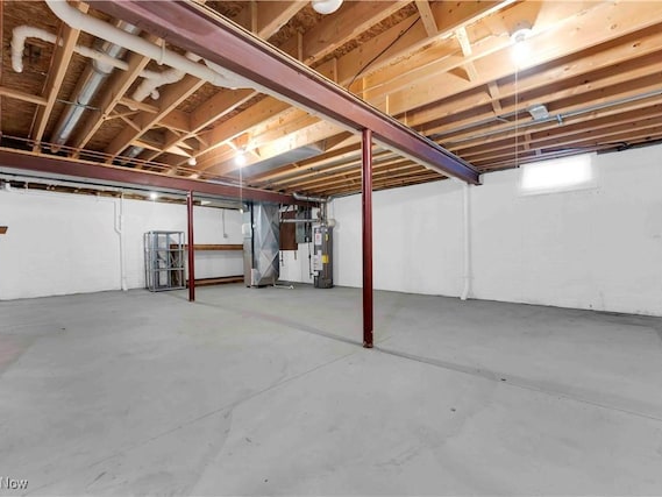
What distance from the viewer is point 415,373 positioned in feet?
7.95

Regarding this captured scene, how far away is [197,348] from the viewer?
3104mm

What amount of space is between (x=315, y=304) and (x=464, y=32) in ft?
14.2

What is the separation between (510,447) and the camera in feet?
4.97

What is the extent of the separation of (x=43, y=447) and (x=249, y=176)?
5069mm

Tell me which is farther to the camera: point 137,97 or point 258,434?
point 137,97

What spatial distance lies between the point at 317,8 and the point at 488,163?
178 inches

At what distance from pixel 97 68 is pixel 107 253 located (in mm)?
6102

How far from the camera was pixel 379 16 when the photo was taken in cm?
201

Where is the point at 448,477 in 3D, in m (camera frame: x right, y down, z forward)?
(0.50, 0.97, 1.32)

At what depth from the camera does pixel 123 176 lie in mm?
5409

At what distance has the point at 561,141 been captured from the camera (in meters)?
4.32

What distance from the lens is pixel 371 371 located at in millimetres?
2458

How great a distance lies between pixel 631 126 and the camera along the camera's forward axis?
3.76 metres

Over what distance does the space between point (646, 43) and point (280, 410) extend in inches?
145

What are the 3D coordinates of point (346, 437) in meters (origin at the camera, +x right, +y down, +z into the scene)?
(0.08, 0.97, 1.61)

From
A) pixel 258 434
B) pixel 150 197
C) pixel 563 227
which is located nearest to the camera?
pixel 258 434

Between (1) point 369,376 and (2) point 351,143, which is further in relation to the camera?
(2) point 351,143

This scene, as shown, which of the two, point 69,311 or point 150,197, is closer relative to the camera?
point 69,311

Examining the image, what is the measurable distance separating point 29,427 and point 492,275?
6.07 meters

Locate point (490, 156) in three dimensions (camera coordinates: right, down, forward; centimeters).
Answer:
(256, -147, 496)

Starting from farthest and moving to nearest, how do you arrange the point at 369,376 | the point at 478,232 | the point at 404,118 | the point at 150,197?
the point at 150,197, the point at 478,232, the point at 404,118, the point at 369,376

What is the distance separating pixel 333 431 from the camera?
1.66 m
